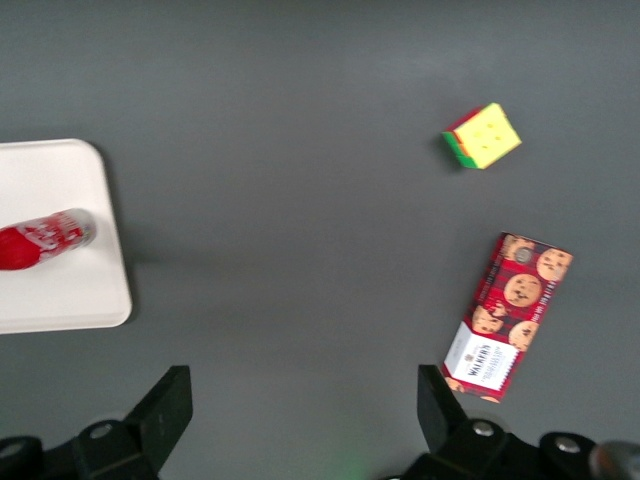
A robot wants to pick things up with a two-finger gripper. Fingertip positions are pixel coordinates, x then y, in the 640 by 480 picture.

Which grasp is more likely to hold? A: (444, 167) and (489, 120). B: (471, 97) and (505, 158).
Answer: B

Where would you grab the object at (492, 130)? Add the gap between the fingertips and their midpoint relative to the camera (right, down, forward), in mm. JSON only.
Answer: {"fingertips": [[447, 118], [493, 164]], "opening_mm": 84, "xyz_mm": [183, -124, 481]}

